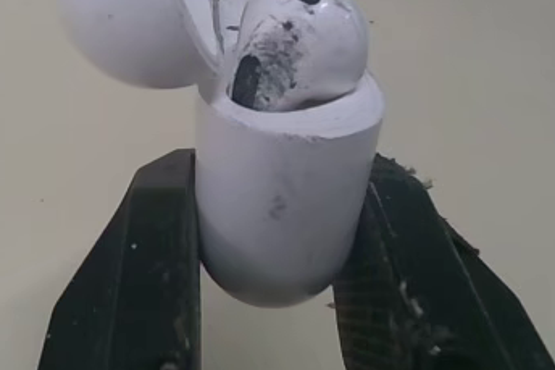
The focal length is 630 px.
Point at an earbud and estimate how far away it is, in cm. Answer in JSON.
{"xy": [302, 41], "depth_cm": 6.6}
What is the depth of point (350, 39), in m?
0.068
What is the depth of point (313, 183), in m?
0.066
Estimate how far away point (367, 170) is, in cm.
7.1
